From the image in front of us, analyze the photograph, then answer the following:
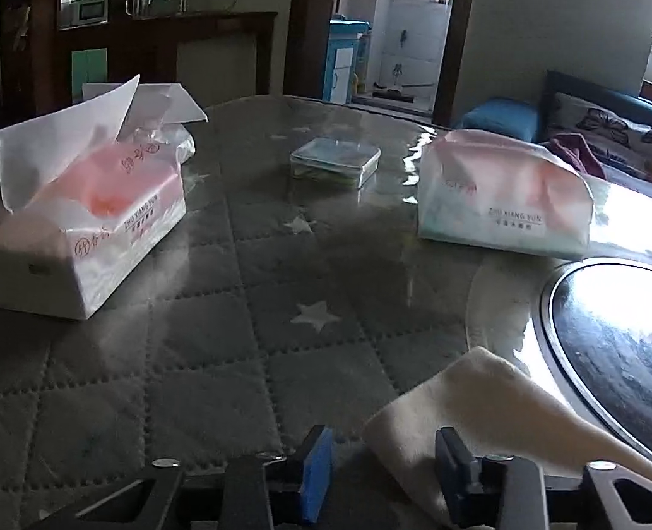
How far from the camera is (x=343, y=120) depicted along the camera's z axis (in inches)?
23.05

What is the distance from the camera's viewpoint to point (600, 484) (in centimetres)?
7.9

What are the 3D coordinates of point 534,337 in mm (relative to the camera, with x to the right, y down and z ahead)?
(116, 39, 243)

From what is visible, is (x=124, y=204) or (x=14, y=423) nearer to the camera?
(x=14, y=423)

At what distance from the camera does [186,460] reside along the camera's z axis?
6.43 inches

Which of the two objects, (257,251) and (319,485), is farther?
(257,251)

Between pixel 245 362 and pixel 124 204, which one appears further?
pixel 124 204

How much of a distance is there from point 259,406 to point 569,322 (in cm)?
19.0

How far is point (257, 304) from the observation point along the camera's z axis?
24.8 centimetres

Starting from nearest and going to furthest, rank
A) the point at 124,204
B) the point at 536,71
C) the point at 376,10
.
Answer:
the point at 124,204
the point at 536,71
the point at 376,10

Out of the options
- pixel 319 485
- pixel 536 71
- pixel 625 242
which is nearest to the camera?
pixel 319 485

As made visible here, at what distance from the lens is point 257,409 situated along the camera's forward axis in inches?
7.39

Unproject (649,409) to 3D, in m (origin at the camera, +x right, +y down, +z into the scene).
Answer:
(0.169, 0.072, 0.196)

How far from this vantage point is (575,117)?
1547 millimetres

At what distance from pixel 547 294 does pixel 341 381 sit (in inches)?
6.31

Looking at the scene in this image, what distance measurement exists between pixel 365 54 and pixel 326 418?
13.727 feet

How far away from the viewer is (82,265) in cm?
21.2

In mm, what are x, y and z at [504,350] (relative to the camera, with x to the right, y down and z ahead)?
(93, 44, 231)

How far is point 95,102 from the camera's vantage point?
235mm

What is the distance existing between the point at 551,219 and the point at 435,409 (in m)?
0.188

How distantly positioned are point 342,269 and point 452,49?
6.323 ft

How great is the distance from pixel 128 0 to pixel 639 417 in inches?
98.24

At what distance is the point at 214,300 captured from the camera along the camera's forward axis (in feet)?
0.814
